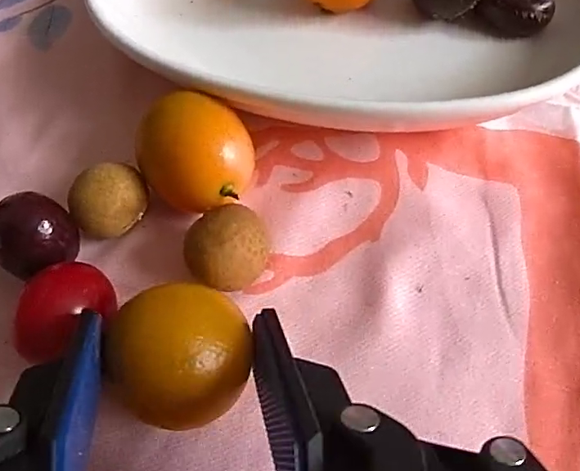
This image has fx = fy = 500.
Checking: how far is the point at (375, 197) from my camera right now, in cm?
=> 16 centimeters, roughly.
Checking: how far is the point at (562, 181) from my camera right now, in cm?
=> 16 centimeters, roughly.
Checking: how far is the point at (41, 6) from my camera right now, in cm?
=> 24 centimeters, roughly.
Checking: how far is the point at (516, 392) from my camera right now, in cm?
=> 13 centimeters, roughly.
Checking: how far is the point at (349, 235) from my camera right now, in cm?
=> 16 centimeters, roughly.
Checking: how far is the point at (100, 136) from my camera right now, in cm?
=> 18 centimeters, roughly.
